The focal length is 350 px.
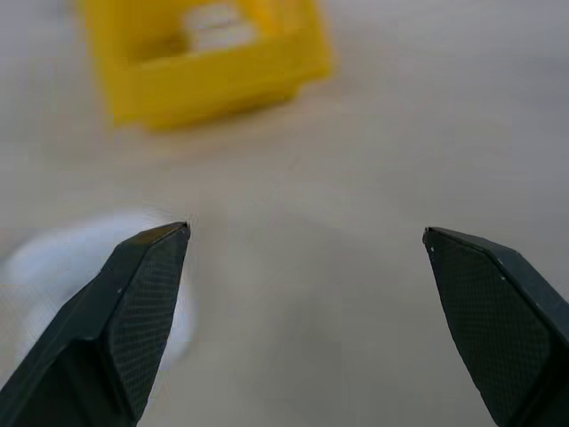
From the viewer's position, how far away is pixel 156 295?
0.243ft

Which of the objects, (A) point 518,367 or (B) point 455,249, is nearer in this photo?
(A) point 518,367

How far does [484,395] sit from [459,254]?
0.100ft

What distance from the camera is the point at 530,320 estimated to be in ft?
0.20

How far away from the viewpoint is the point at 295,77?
17.1 centimetres

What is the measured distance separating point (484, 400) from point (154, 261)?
75 millimetres

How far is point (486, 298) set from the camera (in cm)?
7.2

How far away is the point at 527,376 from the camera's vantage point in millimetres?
61

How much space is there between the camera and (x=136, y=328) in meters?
0.07

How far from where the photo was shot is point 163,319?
79 millimetres

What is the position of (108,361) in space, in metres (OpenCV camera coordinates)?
(-0.029, 0.024, 0.057)

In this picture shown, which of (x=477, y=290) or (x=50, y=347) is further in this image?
(x=477, y=290)

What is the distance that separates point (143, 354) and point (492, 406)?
0.231 feet

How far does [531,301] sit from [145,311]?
72mm

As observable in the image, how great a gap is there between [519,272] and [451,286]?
0.067ft

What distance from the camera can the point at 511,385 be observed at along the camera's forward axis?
6.5 centimetres

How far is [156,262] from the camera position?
75mm

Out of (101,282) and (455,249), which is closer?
(101,282)

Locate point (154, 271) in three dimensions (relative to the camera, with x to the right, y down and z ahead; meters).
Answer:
(-0.027, 0.012, 0.074)

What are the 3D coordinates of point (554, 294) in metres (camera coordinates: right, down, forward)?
(0.050, 0.015, 0.063)
